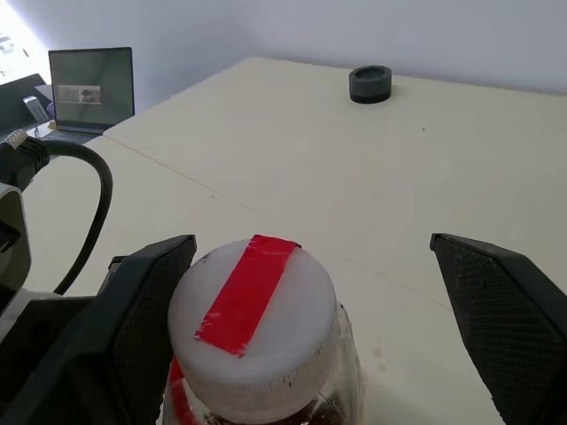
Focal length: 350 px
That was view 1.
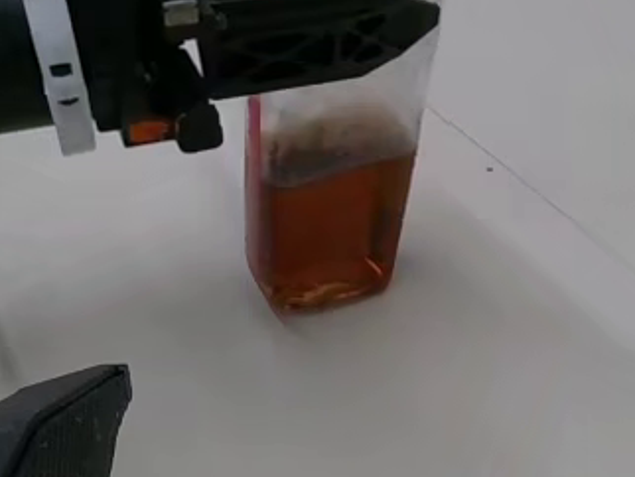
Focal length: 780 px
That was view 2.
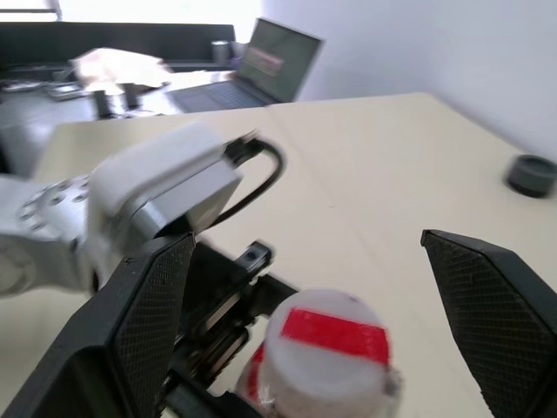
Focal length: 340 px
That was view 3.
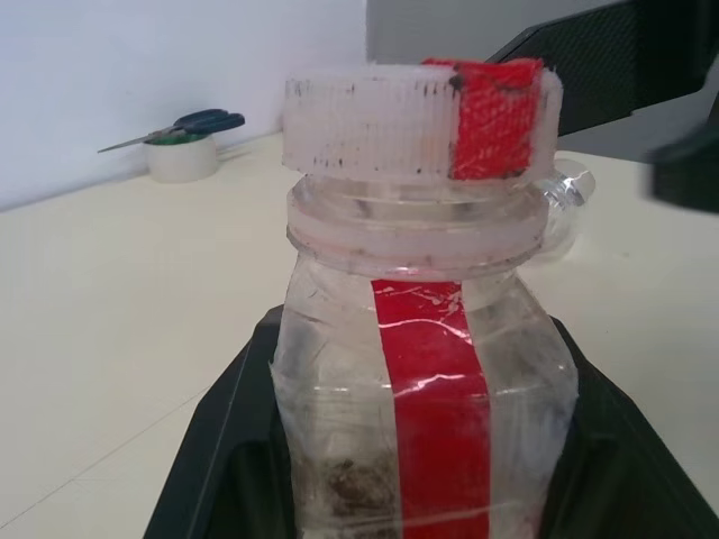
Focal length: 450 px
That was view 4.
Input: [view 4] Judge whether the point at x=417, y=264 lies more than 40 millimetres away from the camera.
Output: Yes
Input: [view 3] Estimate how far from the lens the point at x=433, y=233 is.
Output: 98 millimetres
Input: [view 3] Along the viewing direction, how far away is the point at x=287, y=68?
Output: 928 millimetres
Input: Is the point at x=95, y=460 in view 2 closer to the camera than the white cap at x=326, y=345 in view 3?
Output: Yes
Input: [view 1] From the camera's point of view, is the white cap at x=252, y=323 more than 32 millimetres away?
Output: Yes
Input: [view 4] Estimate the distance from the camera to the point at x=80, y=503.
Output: 191 millimetres
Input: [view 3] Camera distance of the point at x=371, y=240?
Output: 397 millimetres
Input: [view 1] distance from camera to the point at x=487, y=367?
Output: 76 millimetres
